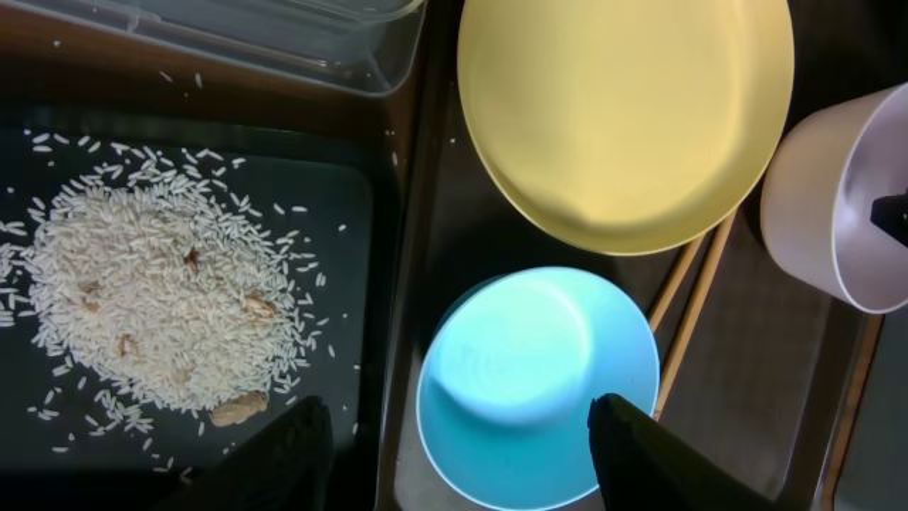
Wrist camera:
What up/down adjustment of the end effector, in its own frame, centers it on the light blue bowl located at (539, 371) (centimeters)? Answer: 10.1 down
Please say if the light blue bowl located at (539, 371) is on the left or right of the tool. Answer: right
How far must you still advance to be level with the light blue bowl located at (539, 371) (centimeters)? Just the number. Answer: 13.5
